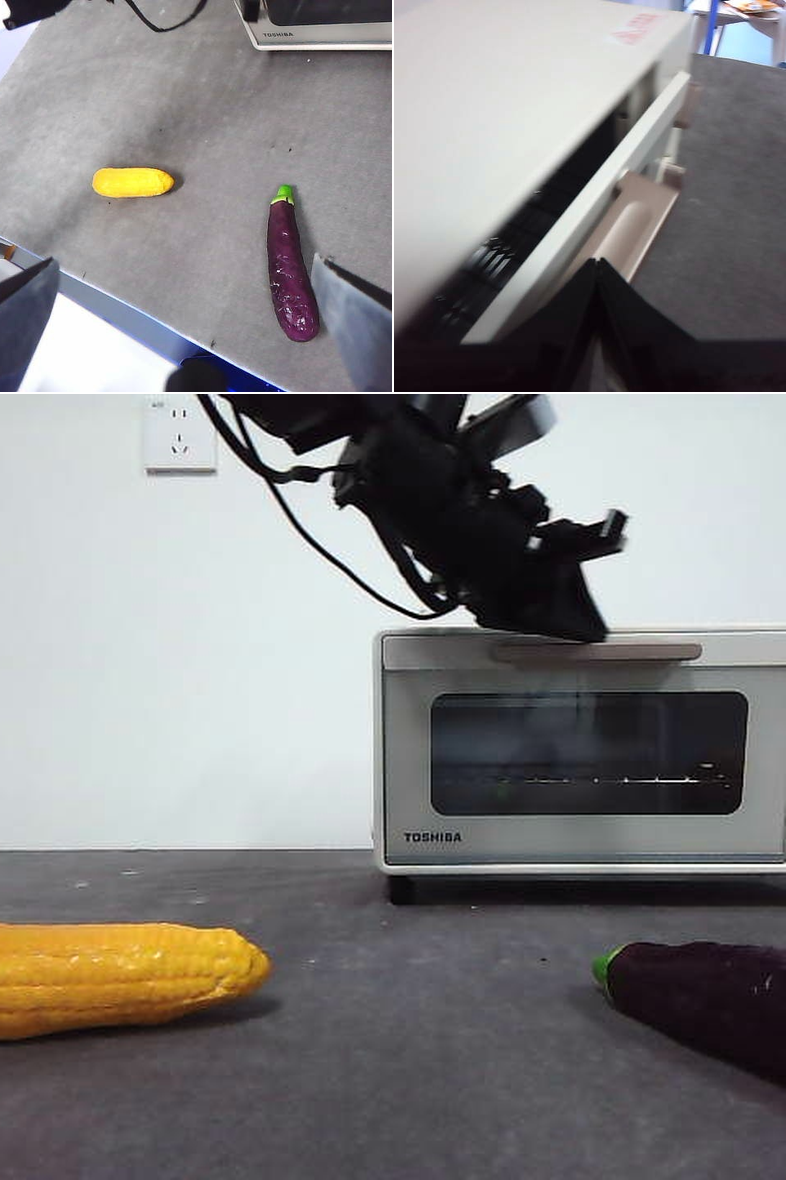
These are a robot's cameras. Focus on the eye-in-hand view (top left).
Question: How far do I need to slide sideways to line up with the eggplant at column 291, row 264? Give it in centimeters. Return JSON. Use signs: + is right.
Answer: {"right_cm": 9.8}

Question: How far do I need to slide sideways to line up with the oven at column 344, row 23? Give it in centimeters. Return JSON. Use signs: + is right.
Answer: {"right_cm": 17.4}

Question: How far do I need to slide sideways to line up with the corn cob at column 132, row 182? Give it in centimeters. Return JSON. Positive means right.
Answer: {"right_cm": -8.0}

